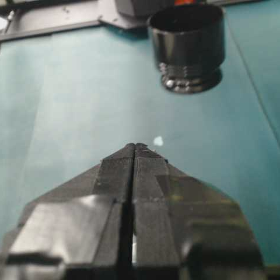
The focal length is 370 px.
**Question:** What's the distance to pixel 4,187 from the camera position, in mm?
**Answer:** 486 mm

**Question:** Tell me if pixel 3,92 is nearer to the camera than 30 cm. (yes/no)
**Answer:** no

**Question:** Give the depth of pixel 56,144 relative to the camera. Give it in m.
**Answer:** 0.532 m

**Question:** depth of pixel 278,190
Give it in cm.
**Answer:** 41.0 cm

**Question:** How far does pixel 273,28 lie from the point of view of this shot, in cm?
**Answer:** 67.5 cm

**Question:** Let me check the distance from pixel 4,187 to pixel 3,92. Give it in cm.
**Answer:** 23.6 cm

